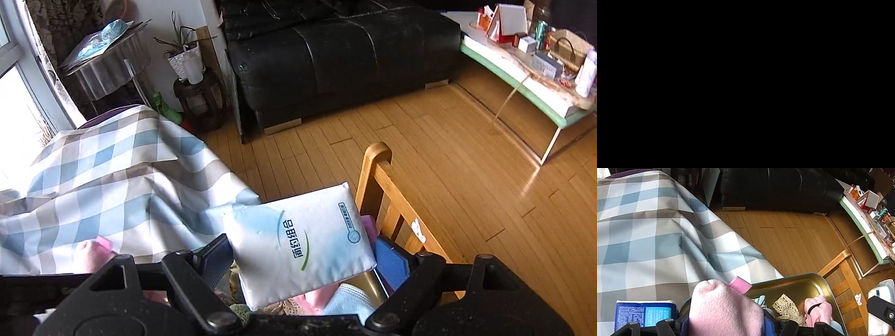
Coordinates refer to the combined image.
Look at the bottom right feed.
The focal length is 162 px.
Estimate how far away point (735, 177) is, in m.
0.739
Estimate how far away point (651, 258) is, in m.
0.309
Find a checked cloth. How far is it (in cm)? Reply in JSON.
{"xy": [629, 237], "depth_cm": 32.3}
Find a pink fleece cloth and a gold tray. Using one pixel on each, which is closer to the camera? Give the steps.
Pink fleece cloth: pixel (724, 318), depth ≈ 11.4 cm
Gold tray: pixel (824, 285), depth ≈ 30.4 cm
Depths: 11.4 < 30.4
Closer to the camera: pink fleece cloth
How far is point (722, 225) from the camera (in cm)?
46.0
